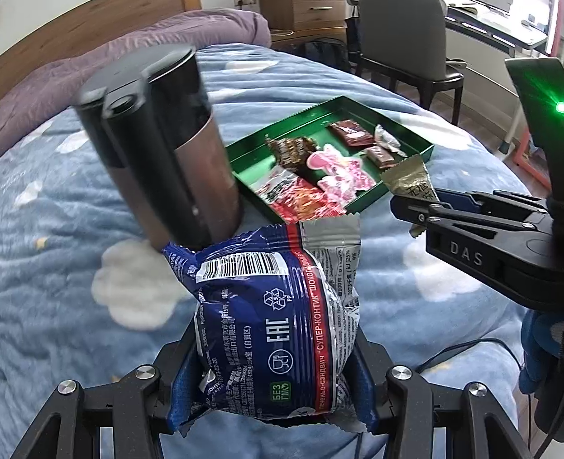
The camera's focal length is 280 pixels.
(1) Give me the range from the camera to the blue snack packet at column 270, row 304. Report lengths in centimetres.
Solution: 8.0 cm
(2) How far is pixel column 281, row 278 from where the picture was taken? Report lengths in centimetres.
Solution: 8.6 cm
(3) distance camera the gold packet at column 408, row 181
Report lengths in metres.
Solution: 0.193 m
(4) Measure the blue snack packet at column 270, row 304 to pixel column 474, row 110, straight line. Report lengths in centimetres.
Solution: 205.5 cm
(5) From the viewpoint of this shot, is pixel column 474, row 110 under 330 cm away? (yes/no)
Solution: Yes
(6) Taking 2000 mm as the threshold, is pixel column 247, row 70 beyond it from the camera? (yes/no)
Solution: No
